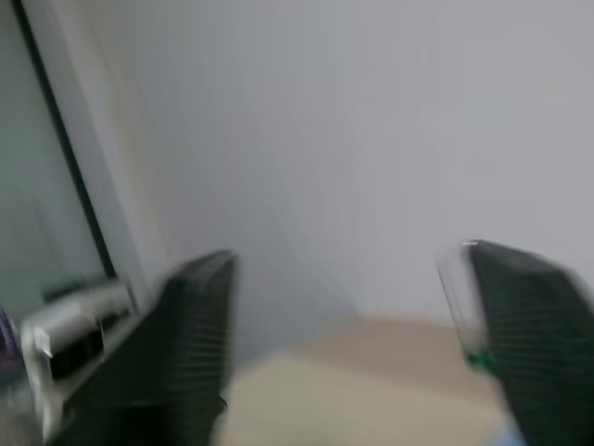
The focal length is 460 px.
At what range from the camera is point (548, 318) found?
6.9 centimetres

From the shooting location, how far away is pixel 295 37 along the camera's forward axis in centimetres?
86.9

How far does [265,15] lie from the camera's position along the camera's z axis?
2.971 feet

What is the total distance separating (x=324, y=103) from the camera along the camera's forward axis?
2.846 feet

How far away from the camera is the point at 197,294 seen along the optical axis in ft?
0.244

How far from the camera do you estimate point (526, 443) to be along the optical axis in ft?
0.247

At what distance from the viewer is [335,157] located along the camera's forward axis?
2.889 ft

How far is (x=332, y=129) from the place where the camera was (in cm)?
86.9
